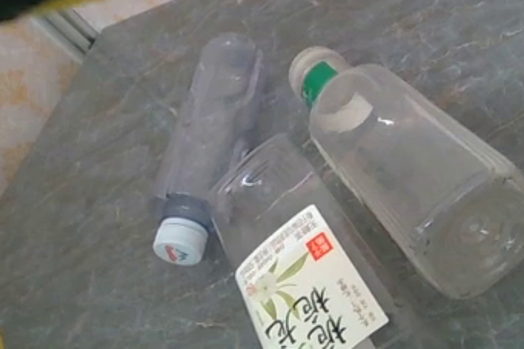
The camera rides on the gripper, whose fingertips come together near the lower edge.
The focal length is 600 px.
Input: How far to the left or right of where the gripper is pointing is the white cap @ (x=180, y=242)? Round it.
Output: Estimate: 7 centimeters left.
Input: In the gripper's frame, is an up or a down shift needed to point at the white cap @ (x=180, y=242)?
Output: You'd move down.
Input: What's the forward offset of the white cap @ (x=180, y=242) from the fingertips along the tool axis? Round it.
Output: About 23 centimeters along the axis.
